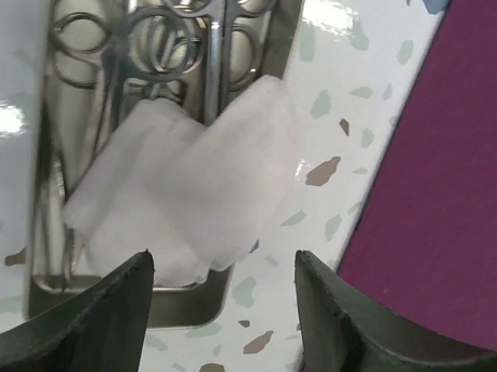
1. Is the metal tray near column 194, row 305 positioned to the left or right of the gripper in this frame?
left
2. The distance from the gripper fingertips to the scissors near column 221, row 5 is what (centimeters)?
9.5
3. How far in front of the end effector tip, along its axis, is the metal tray (centimeters)?
1.8
